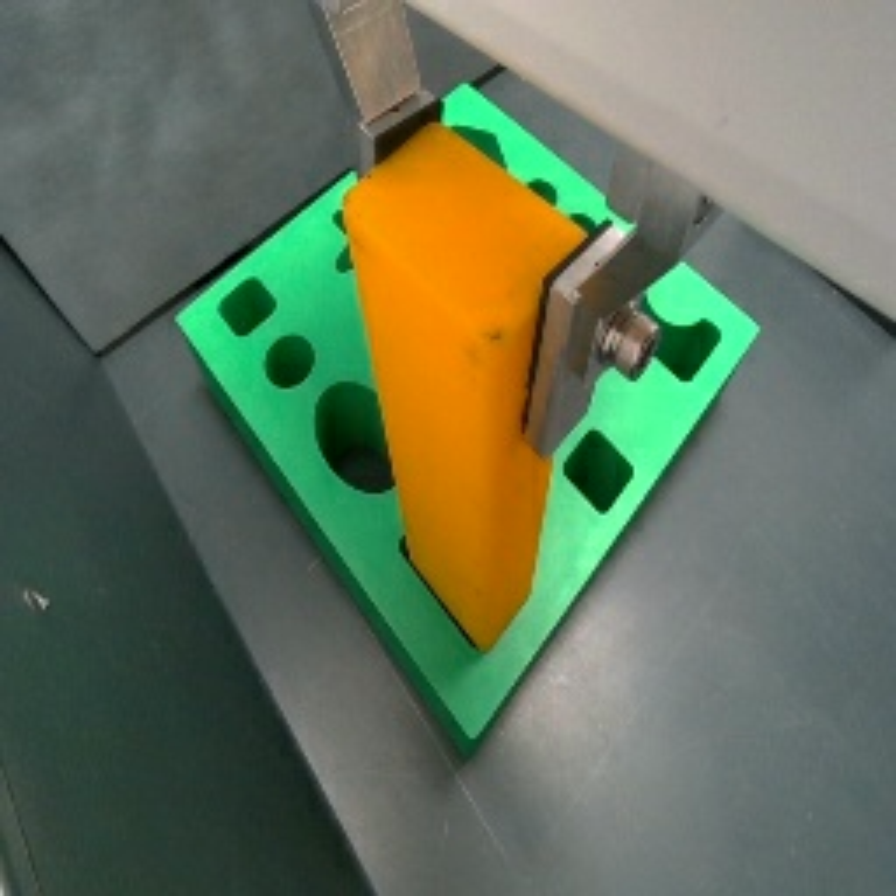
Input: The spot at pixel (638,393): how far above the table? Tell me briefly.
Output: It's 4.9 centimetres up.
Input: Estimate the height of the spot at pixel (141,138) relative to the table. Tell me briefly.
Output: It's 5.7 centimetres up.
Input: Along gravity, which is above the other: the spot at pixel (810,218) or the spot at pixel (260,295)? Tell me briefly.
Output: It's the spot at pixel (810,218).
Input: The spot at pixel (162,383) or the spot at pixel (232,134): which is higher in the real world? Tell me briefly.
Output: It's the spot at pixel (232,134).
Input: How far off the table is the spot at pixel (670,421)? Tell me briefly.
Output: It's 5.0 centimetres up.
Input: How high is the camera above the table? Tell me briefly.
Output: The camera is at 28.2 centimetres.
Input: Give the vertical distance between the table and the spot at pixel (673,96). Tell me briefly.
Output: Its height is 24.1 centimetres.
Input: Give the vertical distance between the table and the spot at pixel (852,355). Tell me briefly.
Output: It's 0.0 centimetres up.
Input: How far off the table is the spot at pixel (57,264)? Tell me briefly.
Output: Its height is 3.5 centimetres.
